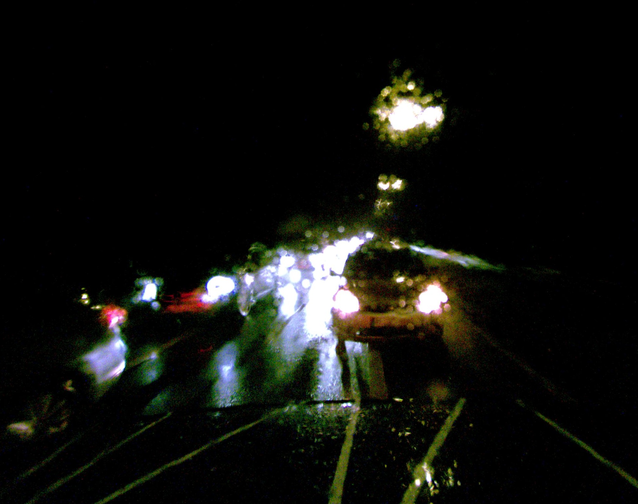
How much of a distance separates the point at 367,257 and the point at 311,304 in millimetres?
3161

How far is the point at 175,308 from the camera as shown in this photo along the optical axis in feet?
19.8

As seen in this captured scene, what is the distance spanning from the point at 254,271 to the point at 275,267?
180 cm

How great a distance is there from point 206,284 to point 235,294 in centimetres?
58

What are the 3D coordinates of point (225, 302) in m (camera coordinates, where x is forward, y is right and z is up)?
(6.25, -1.76, -0.95)

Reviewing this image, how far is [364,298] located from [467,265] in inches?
278

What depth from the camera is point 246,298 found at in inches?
275

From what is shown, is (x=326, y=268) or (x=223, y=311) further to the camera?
(x=326, y=268)

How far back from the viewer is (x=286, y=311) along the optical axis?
7681 mm

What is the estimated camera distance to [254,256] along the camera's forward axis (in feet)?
26.6

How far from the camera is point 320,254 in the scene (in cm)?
1427

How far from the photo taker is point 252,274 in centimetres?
731

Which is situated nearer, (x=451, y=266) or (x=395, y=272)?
(x=395, y=272)

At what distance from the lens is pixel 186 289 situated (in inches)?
237

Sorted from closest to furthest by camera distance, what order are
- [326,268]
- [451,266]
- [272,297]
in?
1. [272,297]
2. [451,266]
3. [326,268]

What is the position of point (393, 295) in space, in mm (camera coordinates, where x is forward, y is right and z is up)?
(4319, 1049, -617)

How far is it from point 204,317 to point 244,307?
908 millimetres

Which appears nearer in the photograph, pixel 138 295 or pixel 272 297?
pixel 138 295

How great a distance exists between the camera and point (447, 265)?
1319 centimetres

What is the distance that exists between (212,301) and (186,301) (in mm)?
433

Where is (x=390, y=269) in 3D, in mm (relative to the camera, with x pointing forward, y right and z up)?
(6069, 1409, -350)

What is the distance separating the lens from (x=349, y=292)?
184 inches

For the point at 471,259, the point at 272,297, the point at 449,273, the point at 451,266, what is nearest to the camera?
the point at 272,297
